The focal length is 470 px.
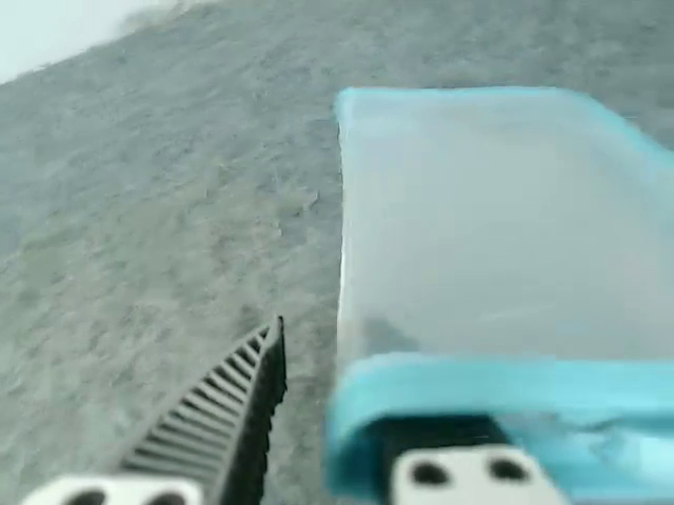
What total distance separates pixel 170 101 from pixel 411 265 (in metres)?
0.199

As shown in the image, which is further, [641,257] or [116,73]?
[116,73]

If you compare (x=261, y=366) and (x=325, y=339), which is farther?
(x=325, y=339)

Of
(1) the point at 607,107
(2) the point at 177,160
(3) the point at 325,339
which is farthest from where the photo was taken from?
(2) the point at 177,160

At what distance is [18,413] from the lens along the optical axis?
7.86 inches

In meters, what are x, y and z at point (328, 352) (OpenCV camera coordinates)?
(-0.004, 0.041, 0.194)

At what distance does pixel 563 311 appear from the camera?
0.172 meters

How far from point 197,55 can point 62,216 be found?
0.456 feet

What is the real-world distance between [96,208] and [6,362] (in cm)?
8.7

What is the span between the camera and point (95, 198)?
0.858 ft

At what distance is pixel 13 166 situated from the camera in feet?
0.935

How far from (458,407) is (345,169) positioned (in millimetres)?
165

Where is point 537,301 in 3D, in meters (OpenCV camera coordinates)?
(0.073, 0.018, 0.175)

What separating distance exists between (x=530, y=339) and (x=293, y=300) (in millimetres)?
97

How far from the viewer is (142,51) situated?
0.330m

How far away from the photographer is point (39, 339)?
21.8 cm

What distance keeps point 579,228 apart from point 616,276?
2.4cm

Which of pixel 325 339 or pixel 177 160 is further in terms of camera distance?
pixel 177 160

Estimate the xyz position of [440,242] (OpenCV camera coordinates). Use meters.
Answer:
(0.042, -0.004, 0.192)

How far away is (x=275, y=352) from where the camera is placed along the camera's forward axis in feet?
0.383

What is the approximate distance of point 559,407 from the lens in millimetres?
88

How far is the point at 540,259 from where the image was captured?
0.607 feet

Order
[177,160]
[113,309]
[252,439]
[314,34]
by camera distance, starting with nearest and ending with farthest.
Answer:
1. [252,439]
2. [113,309]
3. [177,160]
4. [314,34]
